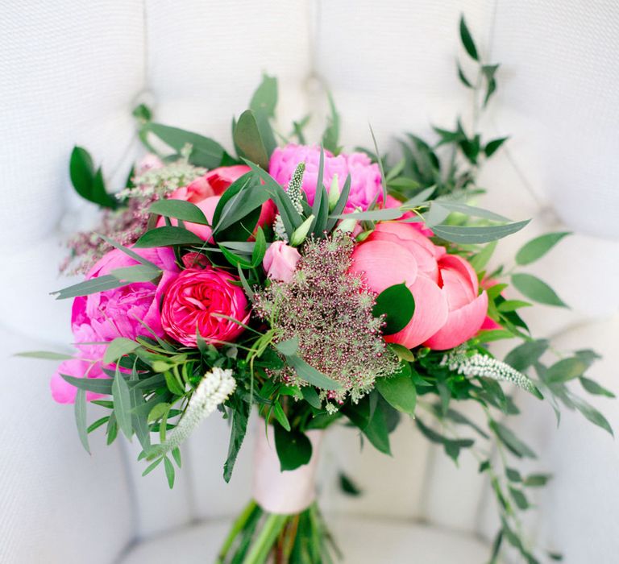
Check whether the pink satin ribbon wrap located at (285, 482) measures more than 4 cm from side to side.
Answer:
yep
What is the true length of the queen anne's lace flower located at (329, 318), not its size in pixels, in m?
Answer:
0.121 m
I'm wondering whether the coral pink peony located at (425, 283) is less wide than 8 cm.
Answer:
nope
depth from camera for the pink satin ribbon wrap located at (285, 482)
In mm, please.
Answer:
845 mm
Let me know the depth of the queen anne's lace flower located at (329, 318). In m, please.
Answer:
0.620 m
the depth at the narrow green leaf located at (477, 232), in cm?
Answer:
63.8 cm
